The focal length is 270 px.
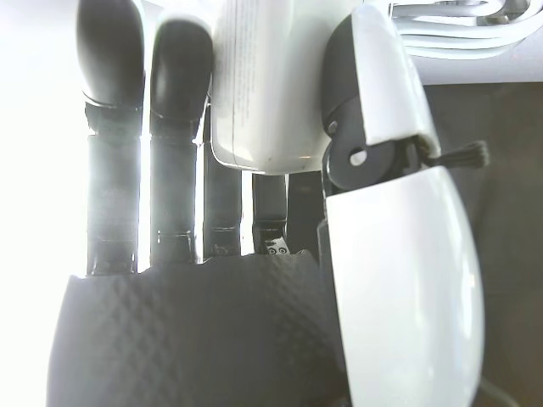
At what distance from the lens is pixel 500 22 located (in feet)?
0.559

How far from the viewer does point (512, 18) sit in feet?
0.544

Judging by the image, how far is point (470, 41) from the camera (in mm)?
180

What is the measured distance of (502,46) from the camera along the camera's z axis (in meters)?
0.179
